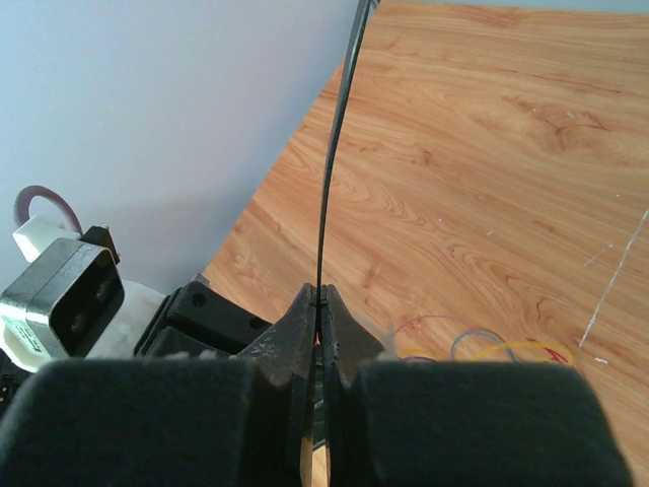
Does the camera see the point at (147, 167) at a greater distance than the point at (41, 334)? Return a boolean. True
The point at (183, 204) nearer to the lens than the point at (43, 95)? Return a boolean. False
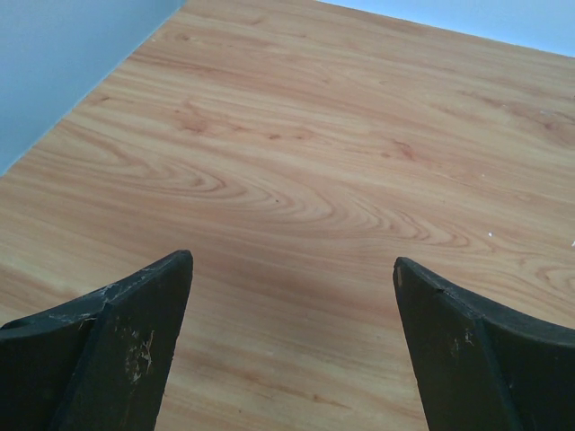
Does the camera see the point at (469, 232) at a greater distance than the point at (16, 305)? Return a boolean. True
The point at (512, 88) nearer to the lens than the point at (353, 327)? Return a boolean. False
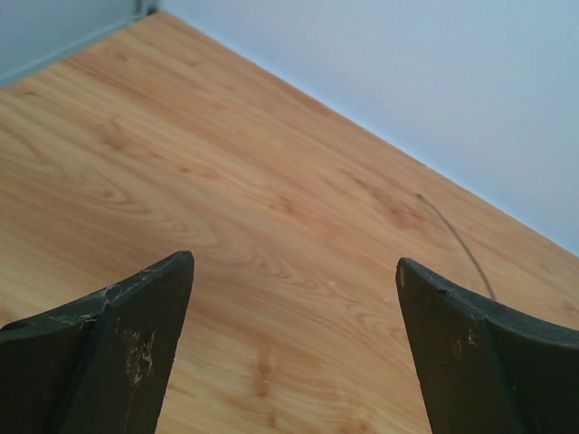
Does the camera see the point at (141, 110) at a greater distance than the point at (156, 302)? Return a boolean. True
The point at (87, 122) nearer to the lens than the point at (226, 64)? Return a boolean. True
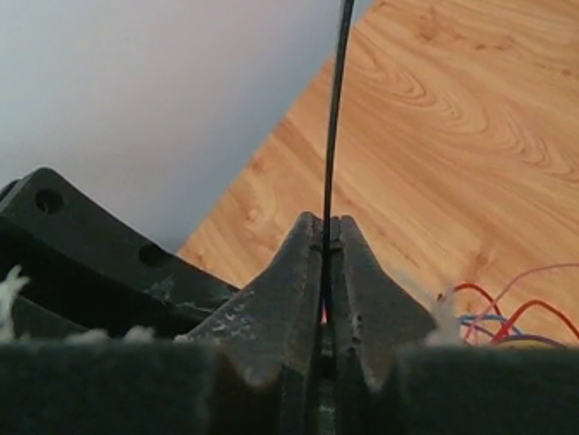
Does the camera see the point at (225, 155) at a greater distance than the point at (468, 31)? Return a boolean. True
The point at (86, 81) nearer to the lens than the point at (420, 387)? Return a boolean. False
